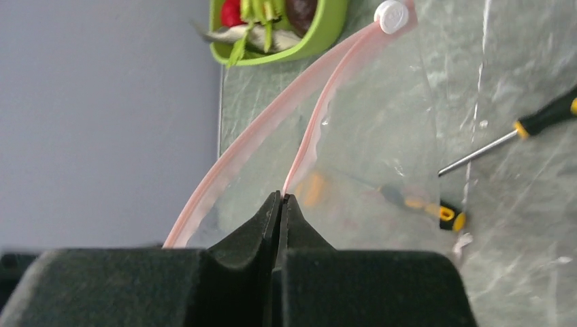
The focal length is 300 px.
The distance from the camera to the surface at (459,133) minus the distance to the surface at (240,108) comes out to -29 cm.
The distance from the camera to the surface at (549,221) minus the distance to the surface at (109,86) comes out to -29 cm.
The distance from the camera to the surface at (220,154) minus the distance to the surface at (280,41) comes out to 23 cm.
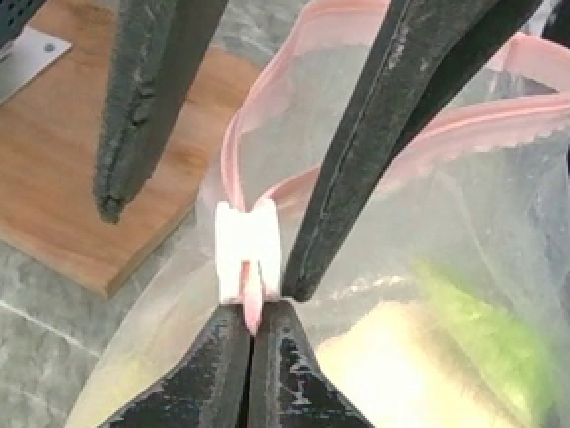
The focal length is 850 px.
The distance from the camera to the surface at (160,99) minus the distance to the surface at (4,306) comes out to -39 cm.
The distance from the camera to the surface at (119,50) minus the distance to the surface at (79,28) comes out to -56 cm.
